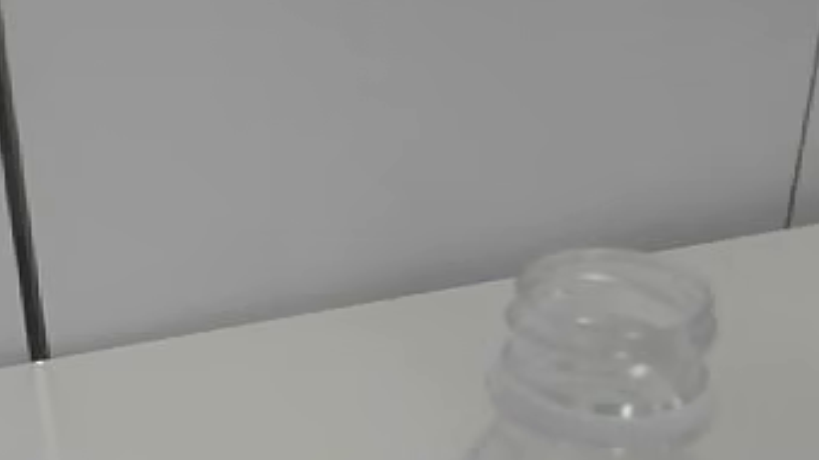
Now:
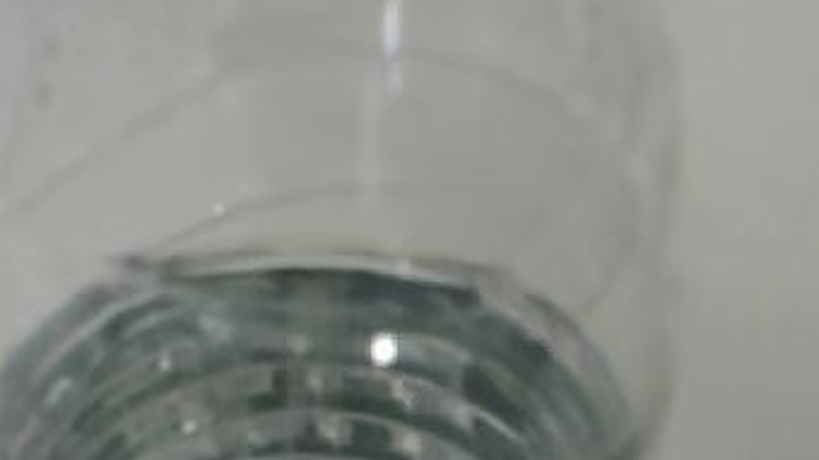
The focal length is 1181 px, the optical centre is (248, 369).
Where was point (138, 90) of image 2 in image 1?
[422, 422]
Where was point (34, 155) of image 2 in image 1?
out of view
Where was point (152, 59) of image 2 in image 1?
[433, 396]
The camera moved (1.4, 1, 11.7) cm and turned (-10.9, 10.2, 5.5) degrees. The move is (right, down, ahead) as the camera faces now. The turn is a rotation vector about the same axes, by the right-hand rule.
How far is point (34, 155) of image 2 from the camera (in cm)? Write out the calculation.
Match in image 1: out of view, so can't triangulate
Depth ≈ 31.1 cm
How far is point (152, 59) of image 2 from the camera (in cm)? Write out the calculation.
Match in image 1: (433, 396)
Lens distortion: small
Corrected for the turn = (433, 396) rotated by (10.9, -10.2, -5.5) degrees = (213, 162)
Shift in y = 162 - 59 = 103 px
Pixels from centre = 162 - 369 = -207 px
Depth = (focal length × move down - pixels from centre × move ahead) / shift = (1181 × 1 - (-207) × 11.7) / 103 = (1181 - (-2421.9)) / 103 = 3602.9 / 103 = 35.0 cm
